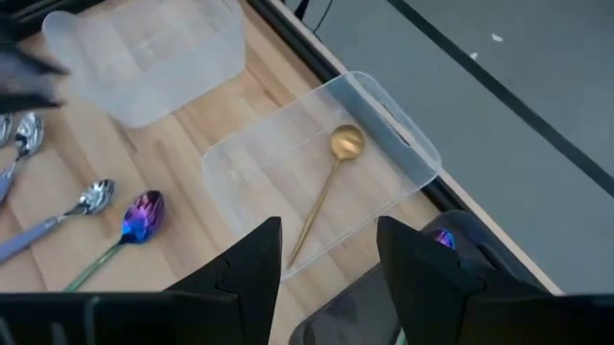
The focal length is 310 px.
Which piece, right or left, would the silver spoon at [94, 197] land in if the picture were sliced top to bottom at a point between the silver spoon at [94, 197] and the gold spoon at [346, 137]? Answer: left
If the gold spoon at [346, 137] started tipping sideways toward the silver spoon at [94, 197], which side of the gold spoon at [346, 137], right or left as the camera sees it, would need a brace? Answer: left
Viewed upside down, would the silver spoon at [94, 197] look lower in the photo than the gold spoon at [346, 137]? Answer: no
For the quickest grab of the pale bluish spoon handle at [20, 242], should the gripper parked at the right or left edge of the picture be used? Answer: left
